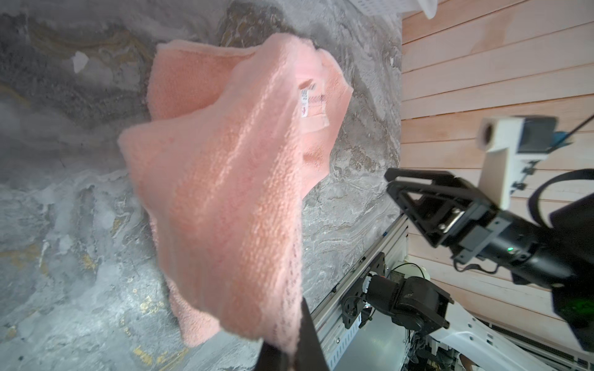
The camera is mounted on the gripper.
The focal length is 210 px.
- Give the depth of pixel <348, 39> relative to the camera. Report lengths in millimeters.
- 348 millimeters
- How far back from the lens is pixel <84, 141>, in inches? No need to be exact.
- 5 inches
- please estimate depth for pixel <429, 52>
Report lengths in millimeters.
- 539 millimeters
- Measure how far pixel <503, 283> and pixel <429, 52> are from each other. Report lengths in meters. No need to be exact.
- 0.62 meters
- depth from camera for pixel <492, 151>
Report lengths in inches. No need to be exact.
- 8 inches
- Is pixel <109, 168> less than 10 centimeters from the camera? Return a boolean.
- false
